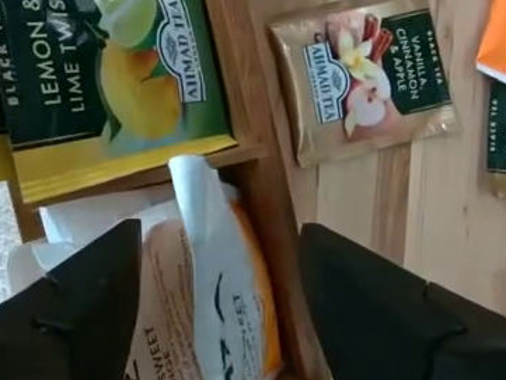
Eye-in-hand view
<question>What lateral offset do the fingertips have to make up to be aligned with the orange-and-white tea bag seen at (208,289)?</question>
<answer>Left: 0.5 cm.</answer>
<question>For the hand to aim right at the orange-and-white tea bag seen at (208,289), up or down according to its camera?
A: down B: up</question>
<answer>A</answer>
